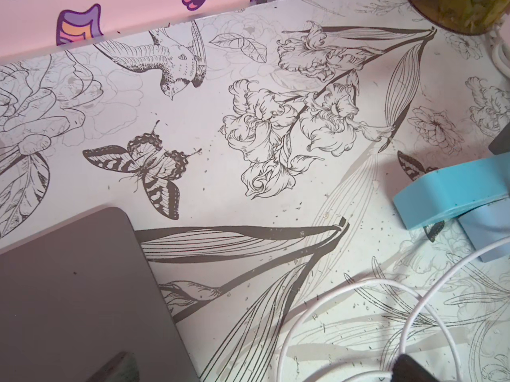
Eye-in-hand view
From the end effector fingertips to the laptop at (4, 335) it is 166 mm.
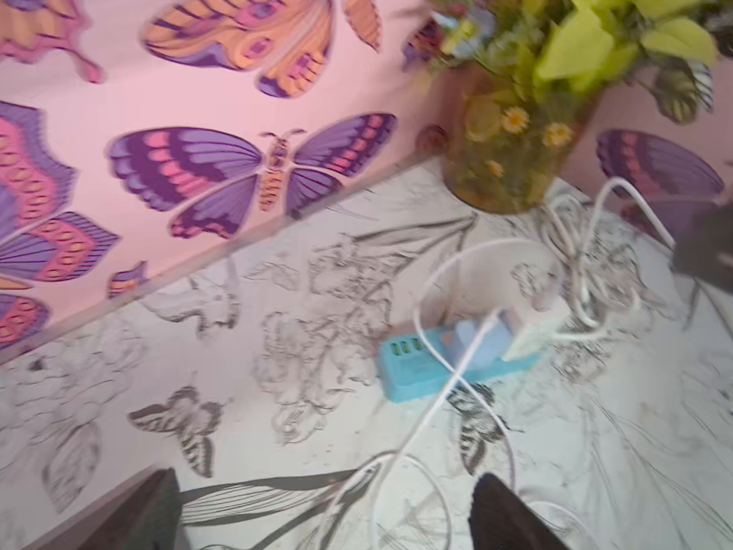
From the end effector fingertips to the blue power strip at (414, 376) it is 271 mm.
